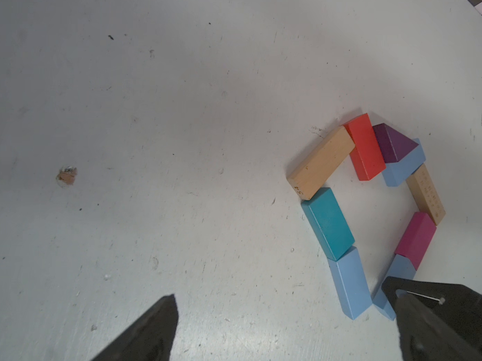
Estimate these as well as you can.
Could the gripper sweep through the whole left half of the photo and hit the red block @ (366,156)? no
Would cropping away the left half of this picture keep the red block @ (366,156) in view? yes
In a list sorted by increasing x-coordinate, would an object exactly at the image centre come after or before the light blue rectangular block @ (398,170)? before
